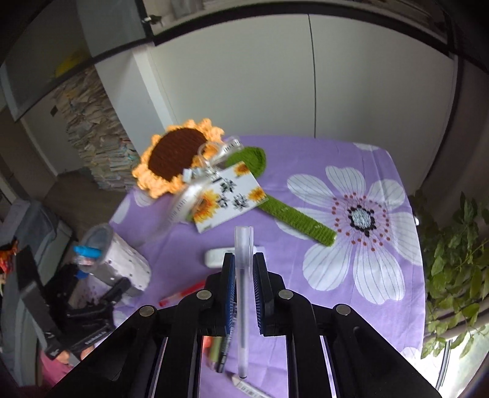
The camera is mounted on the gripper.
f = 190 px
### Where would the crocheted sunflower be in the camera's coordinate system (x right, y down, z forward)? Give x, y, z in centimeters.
(-13.0, -10.4, 31.9)

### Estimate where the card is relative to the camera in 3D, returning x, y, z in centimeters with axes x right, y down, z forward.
(-1.2, -2.5, 28.1)

